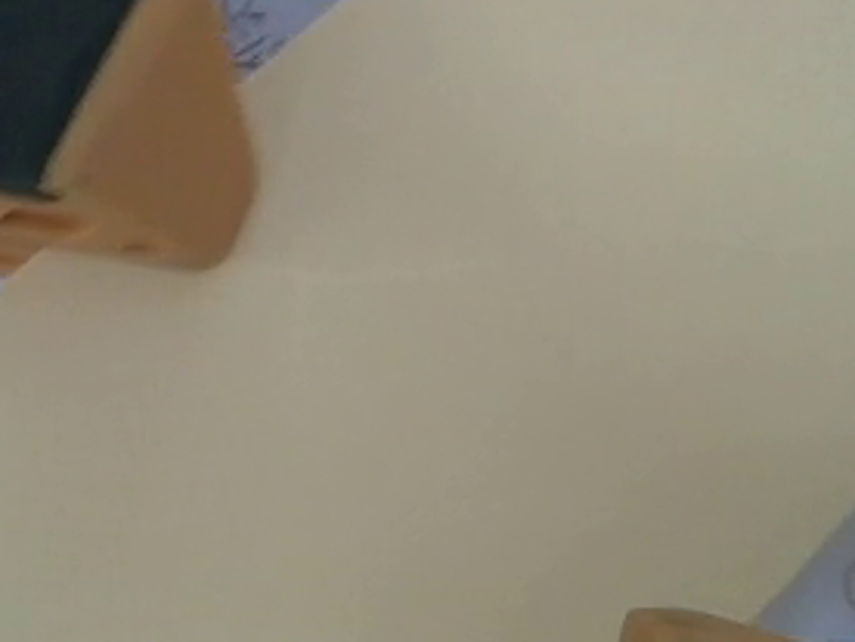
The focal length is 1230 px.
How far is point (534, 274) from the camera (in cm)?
18.9
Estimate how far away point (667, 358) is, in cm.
18.0
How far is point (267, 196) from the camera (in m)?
0.204
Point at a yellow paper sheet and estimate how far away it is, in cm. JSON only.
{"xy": [683, 169], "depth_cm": 18.8}
